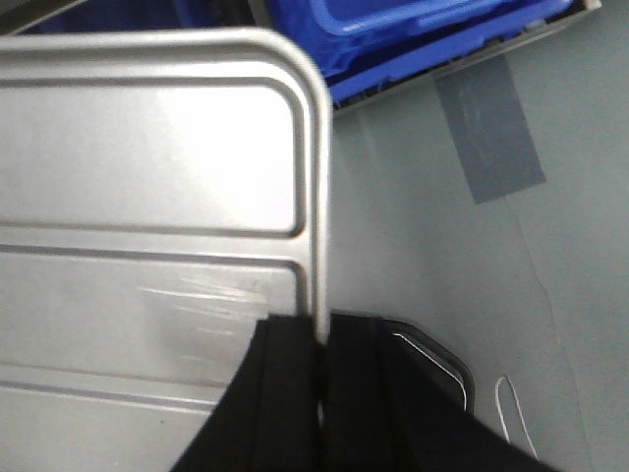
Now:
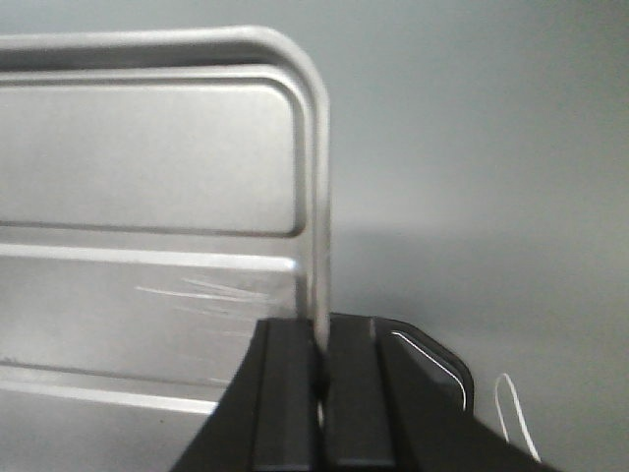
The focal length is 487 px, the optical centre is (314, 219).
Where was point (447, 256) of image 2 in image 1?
[448, 256]
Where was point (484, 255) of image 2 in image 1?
[484, 255]
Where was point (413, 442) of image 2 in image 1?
on the gripper
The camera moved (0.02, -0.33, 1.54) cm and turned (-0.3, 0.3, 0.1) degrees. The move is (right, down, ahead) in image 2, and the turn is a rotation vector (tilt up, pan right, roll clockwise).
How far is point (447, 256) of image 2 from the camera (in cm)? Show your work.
Match in image 1: (448, 256)
Lens distortion: small
Without the rotation = (448, 256) rotated by (0.3, -0.3, -0.1) degrees = (445, 253)
Shift in y = 253 - 256 = -3 px, too small to triangulate
Depth by eye: about 92.0 cm
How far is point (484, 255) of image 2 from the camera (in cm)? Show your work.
Match in image 1: (484, 255)
Lens distortion: small
Without the rotation = (484, 255) rotated by (0.3, -0.3, -0.1) degrees = (481, 252)
Shift in x = 481 - 484 = -3 px, too small to triangulate
Depth by eye: about 91.5 cm
